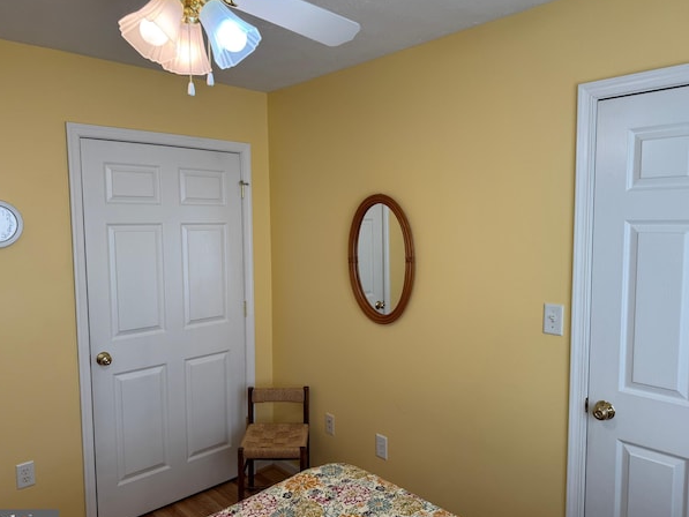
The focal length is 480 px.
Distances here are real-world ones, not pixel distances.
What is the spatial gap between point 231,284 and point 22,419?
1.27 meters

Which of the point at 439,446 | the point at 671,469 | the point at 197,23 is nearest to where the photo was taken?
the point at 197,23

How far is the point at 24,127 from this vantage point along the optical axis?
2.24 m

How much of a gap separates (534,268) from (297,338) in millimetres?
1615

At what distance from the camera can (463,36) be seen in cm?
212

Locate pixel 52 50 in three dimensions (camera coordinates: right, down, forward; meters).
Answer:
(-1.39, -0.99, 2.29)

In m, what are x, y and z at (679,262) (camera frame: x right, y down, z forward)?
(1.11, 0.01, 1.62)

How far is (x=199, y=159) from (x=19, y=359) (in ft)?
4.55

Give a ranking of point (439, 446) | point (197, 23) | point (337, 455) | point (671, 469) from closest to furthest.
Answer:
point (197, 23), point (671, 469), point (439, 446), point (337, 455)

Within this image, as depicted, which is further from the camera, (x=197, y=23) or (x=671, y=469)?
(x=671, y=469)

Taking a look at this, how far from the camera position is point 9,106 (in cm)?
220

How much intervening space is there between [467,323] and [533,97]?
979 millimetres

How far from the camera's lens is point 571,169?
71.8 inches

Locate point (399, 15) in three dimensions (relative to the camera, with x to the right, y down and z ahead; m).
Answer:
(0.22, -0.97, 1.95)

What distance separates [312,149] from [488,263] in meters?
1.32

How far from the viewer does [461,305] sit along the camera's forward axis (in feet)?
7.20

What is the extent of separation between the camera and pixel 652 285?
1.68m

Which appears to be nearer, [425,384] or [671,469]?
[671,469]

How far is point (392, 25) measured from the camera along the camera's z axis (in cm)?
206

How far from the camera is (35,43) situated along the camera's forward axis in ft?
7.25

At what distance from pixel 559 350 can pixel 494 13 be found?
1.35m

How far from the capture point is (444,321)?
7.42 feet

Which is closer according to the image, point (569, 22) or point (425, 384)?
point (569, 22)
